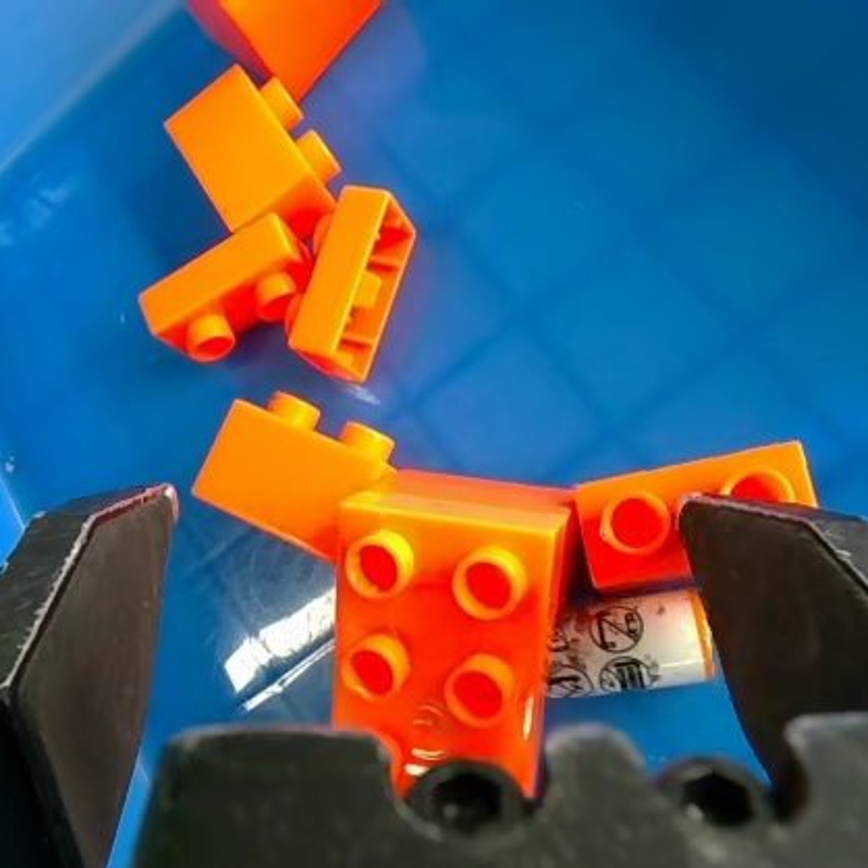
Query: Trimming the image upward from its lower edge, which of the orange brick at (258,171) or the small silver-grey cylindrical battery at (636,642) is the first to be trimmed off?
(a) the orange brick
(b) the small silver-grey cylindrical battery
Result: b
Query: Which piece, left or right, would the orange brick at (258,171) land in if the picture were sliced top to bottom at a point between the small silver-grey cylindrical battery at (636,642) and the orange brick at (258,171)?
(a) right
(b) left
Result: b
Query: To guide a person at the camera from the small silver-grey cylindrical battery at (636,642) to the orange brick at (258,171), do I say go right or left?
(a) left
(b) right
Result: a
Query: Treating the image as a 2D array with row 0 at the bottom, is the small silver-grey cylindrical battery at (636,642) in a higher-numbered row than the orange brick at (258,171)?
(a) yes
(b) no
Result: b
